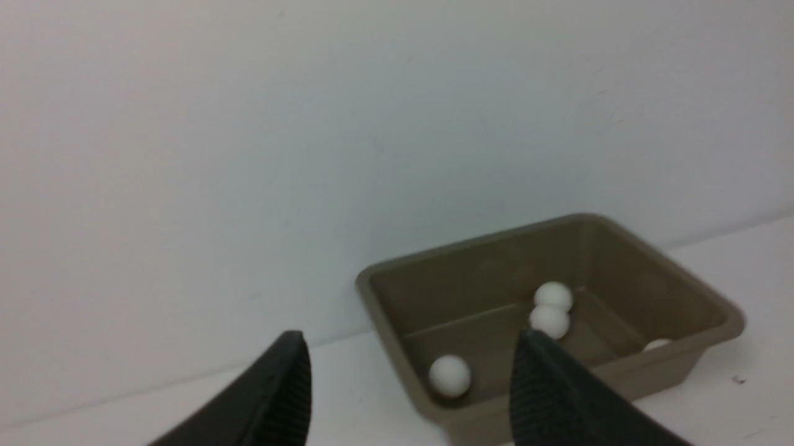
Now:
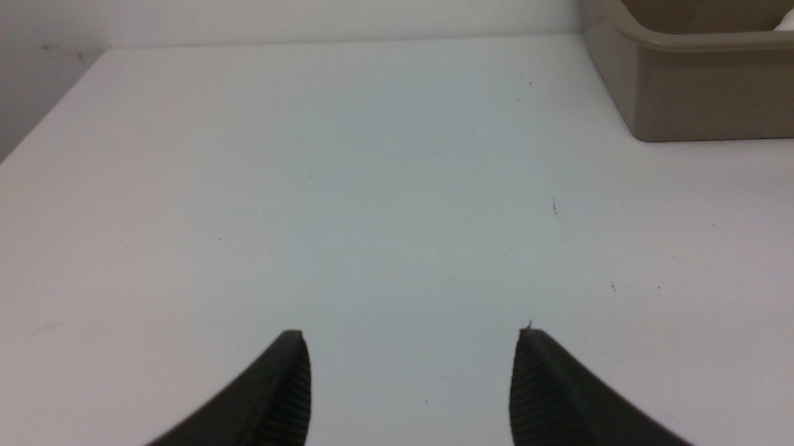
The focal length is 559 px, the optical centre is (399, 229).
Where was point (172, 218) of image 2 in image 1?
out of view
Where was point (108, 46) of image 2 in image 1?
out of view
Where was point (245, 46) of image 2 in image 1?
[85, 428]
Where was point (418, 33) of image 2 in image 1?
hidden
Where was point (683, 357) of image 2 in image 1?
out of view
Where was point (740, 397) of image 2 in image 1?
out of view
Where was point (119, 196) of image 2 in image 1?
out of view
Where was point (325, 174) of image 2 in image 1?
out of view
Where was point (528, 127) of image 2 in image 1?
out of view
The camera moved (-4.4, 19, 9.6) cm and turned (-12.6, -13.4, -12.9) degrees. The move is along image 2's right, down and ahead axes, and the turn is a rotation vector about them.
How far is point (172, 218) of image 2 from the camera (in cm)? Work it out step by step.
In image 1: out of view, so can't triangulate
Estimated depth ≈ 36.8 cm
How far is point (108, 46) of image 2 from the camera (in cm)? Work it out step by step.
In image 1: out of view, so can't triangulate
Estimated depth ≈ 57.3 cm
